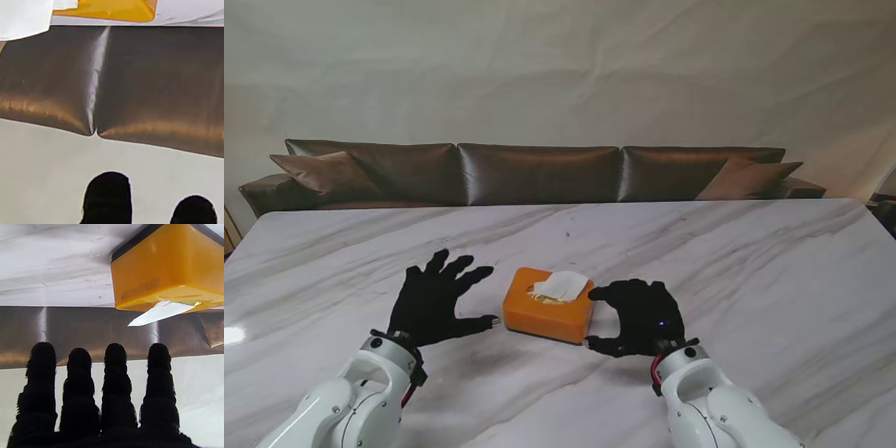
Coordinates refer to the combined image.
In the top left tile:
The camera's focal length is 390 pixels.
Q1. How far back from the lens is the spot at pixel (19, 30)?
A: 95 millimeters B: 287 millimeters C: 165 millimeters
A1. B

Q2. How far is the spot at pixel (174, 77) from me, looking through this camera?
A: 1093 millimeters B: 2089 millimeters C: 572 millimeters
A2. C

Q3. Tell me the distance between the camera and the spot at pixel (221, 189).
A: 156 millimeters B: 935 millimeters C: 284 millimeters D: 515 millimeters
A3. D

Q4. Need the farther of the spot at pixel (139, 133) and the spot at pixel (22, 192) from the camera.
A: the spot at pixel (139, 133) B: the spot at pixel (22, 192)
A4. B

